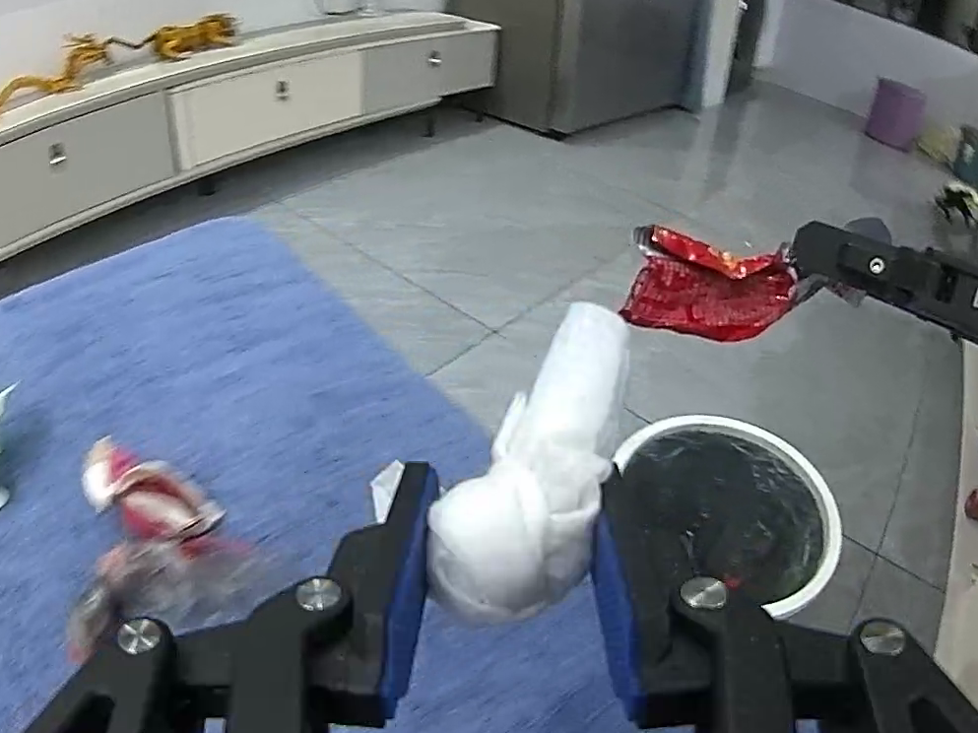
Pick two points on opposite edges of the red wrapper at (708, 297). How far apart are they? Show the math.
Physical size: about 3.2 cm
Opposite edges: (700, 335), (719, 250)
Size in pixels = sqrt((719 - 700)^2 + (335 - 250)^2) = 87 px
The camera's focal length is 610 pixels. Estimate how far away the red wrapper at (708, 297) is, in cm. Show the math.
Depth = focal length * physical size / size in pixels = 610 * 3.2 / 87 = 22.4 cm
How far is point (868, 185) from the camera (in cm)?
216.5
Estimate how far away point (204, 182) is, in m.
1.541
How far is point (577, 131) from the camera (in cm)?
211.7
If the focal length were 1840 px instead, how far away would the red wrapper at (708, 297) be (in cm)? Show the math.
Depth = focal length * physical size / size in pixels = 1840 * 3.2 / 87 = 67.7 cm
